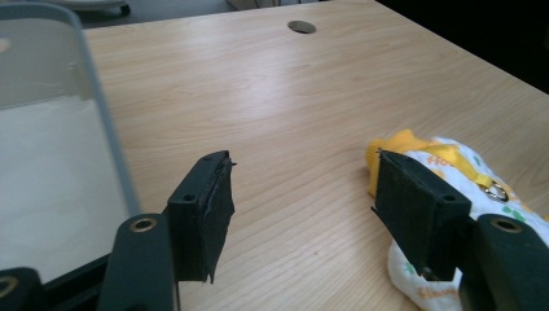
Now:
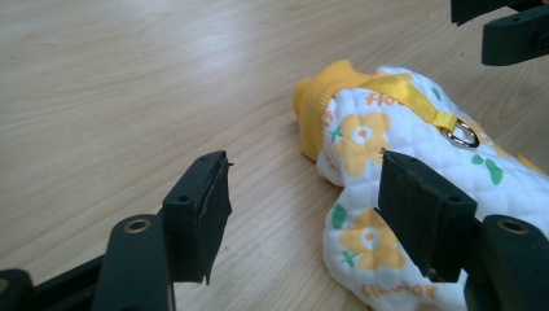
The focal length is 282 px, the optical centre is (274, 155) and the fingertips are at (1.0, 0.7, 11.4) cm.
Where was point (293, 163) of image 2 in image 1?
[361, 199]
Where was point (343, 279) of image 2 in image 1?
[403, 284]
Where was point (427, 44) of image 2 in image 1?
[469, 118]
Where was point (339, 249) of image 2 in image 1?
[403, 260]
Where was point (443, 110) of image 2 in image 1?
[482, 173]
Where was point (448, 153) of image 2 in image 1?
[485, 203]
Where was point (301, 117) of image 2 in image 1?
[372, 165]
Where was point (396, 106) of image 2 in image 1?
[448, 167]
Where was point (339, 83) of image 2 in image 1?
[406, 146]
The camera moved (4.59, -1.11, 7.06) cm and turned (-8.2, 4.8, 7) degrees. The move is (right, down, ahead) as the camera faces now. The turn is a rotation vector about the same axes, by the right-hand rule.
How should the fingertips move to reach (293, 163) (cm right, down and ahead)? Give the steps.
In image 1: (361, 199)
Lens distortion: small
Without the rotation = (361, 199) rotated by (8.2, -4.8, -7) degrees = (337, 149)
Disparity in x = 337 - 293 = 44 px
Pixels from centre = 337 - 274 = 63 px
Depth = (focal length · move right - pixels from centre · move ahead) / disparity = (282 · 4.59 - 63 · 7.06) / 44 = (1294.38 - 444.78) / 44 = 849.6 / 44 = 19.3 cm
Right of the camera = (x - centre x) · depth / focal length = (293 - 274) · 19.3 / 282 = 1.3 cm
Down from the camera = (y - centre y) · depth / focal length = (163 - 155) · 19.3 / 282 = 0.5 cm
Offset = (right, down, depth) - fingertips = (1.3, 0.5, 19.3) - (1.0, 0.7, 11.4) = (0.3, -0.2, 7.9) cm
Between the fingers? no
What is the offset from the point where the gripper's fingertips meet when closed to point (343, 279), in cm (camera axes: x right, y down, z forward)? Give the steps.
In image 1: (403, 284)
Lens distortion: small
Without the rotation = (403, 284) rotated by (8.2, -4.8, -7) degrees = (381, 221)
Disparity in y = 221 - 279 = -58 px
Pixels from centre = 221 - 155 = 66 px
Depth = (focal length · move down - pixels from centre · move ahead) / disparity = (282 · (-1.11) - 66 · 7.06) / (-58) = (-313.02 - 465.96) / (-58) = -778.98 / (-58) = 13.4 cm
Right of the camera = (x - centre x) · depth / focal length = (343 - 274) · 13.4 / 282 = 3.3 cm
Down from the camera = (y - centre y) · depth / focal length = (279 - 155) · 13.4 / 282 = 5.9 cm
Offset = (right, down, depth) - fingertips = (3.3, 5.9, 13.4) - (1.0, 0.7, 11.4) = (2.3, 5.2, 2.0) cm
Between the fingers? no
